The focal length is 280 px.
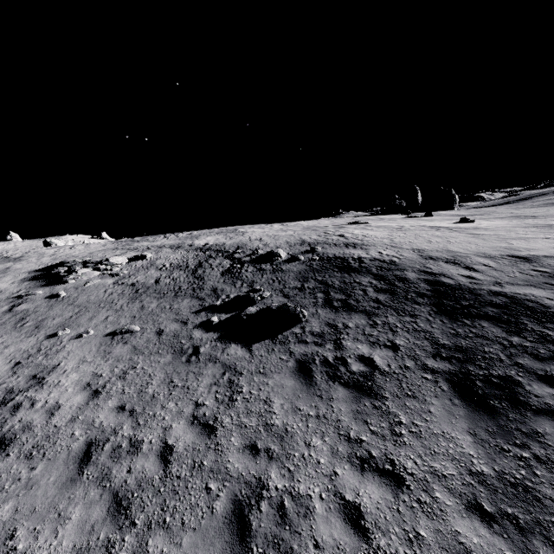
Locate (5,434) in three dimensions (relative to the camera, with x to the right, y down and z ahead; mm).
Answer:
(-7049, 4081, 7195)

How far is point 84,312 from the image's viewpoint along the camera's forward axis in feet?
45.0

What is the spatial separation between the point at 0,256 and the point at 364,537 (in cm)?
3766

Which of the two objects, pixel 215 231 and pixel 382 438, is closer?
pixel 382 438

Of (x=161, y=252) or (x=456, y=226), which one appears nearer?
(x=161, y=252)

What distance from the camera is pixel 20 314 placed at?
13.7m

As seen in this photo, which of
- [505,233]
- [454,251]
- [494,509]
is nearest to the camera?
[494,509]

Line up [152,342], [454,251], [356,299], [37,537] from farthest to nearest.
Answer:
1. [454,251]
2. [356,299]
3. [152,342]
4. [37,537]

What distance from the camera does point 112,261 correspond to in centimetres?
1956

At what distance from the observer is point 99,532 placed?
4.92 metres

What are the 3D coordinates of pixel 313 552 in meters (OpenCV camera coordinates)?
(0.56, 4.23, 4.25)

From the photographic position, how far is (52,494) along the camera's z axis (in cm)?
564

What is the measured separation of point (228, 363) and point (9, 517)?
551 centimetres

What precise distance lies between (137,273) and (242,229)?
61.3 ft

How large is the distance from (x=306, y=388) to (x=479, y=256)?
13.6m

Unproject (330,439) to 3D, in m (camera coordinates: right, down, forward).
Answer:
(1.17, 3.55, 6.07)

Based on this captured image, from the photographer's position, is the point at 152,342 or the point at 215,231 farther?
the point at 215,231

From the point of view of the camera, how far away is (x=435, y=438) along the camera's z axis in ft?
18.9

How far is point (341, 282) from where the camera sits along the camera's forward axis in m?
14.1

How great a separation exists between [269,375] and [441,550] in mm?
5150

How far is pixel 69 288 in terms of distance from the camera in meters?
16.5

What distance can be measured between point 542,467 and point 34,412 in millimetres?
11959

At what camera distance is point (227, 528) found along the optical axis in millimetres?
4723
